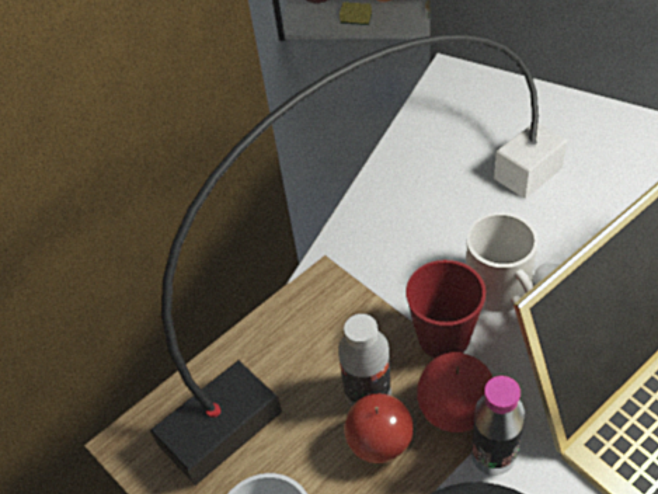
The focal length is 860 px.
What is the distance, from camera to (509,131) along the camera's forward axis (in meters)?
1.106

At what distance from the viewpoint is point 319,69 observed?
2.515m

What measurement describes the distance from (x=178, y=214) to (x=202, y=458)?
0.612 metres

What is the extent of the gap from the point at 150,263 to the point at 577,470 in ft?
2.490

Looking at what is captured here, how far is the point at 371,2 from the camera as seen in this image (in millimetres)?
2675

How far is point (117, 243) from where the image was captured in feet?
4.062

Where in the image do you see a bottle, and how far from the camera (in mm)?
(364, 359), 799 mm

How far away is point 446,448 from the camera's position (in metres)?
0.834

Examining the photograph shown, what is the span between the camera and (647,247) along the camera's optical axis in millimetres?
797

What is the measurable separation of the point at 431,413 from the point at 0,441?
62.4 centimetres

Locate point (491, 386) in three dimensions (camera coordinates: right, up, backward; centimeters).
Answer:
(14.1, -12.1, -73.2)

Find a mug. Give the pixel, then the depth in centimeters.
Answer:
(504, 249), 95.4 centimeters

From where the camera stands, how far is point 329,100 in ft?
7.962

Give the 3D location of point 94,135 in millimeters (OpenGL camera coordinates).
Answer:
(-296, 141, -1123)

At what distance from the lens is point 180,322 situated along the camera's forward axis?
147.0cm
